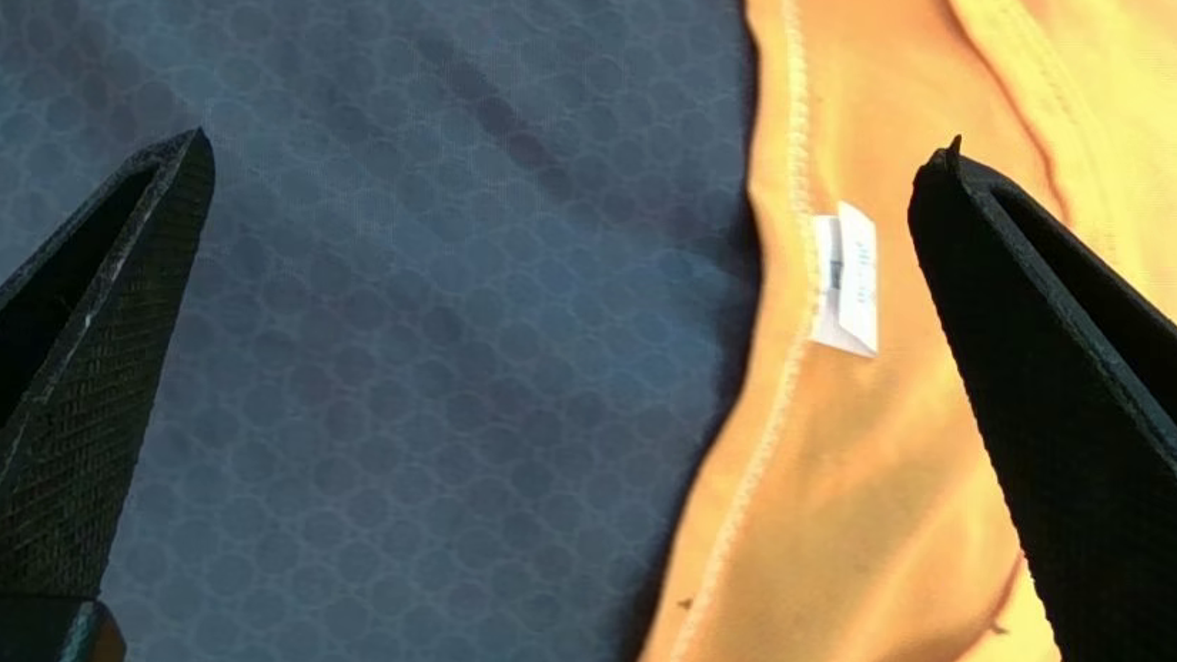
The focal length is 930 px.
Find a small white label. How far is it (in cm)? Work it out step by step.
Location: (846, 231)
Opposite edges: (845, 350), (846, 204)
Span in the image = sqrt((846 - 845)**2 + (350 - 204)**2) = 146 px
Actual span ~ 2.7 cm
Distance = focal length * actual span / span in the image = 930 * 2.7 / 146 = 17.2 cm
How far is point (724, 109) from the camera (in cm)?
18.4
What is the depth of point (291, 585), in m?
0.153
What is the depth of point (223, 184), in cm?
15.8
